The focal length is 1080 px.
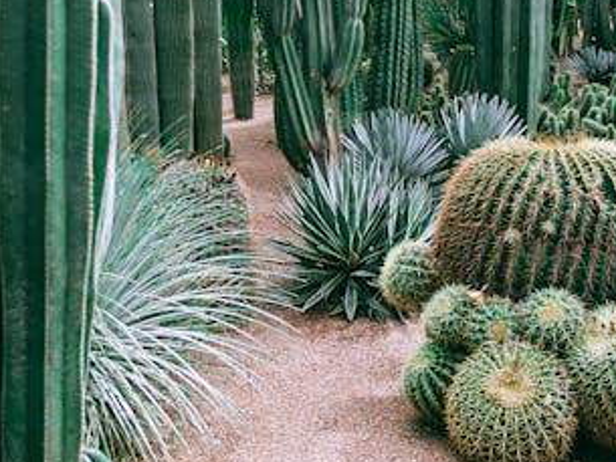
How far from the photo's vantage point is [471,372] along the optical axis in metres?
3.96

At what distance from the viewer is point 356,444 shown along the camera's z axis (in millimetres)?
4171

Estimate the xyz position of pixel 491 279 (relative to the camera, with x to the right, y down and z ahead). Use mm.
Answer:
(741, 194, 4326)

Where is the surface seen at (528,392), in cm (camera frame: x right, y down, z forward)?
(78, 57, 381)

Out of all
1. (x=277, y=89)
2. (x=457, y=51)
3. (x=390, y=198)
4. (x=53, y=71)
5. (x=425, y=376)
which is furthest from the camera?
(x=457, y=51)

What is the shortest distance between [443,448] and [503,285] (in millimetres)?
691

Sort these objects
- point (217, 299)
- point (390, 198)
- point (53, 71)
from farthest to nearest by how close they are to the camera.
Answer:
point (390, 198) → point (217, 299) → point (53, 71)

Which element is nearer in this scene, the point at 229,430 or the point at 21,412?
the point at 21,412

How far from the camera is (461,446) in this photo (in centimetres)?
392

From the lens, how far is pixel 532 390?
3.82 meters

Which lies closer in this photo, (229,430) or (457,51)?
(229,430)

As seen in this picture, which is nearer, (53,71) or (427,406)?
(53,71)

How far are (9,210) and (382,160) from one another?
495cm

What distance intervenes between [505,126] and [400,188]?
1.45m

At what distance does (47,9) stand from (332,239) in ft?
13.0

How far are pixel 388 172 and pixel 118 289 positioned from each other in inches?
103

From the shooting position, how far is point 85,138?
6.37ft

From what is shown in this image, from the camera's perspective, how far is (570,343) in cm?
395

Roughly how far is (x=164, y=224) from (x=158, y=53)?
97.2 inches

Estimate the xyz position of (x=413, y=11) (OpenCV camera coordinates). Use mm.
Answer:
(809, -1695, 8181)

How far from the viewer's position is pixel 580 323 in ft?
13.1

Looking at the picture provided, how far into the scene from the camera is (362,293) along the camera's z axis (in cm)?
570

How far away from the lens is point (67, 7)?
6.22ft
